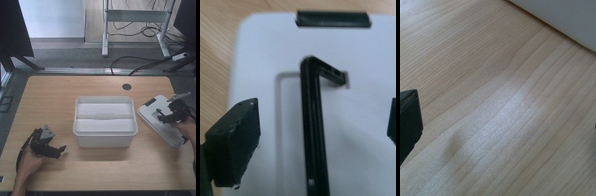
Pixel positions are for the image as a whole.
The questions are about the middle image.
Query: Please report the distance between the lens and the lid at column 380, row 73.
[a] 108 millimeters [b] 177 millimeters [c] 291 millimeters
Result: b
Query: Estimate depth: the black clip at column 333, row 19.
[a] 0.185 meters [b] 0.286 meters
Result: a
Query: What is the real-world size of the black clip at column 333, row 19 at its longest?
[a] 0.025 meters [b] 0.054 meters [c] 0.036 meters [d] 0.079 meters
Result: d
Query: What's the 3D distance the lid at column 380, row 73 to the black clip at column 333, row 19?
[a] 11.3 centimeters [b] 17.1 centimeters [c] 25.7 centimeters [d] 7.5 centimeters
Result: d
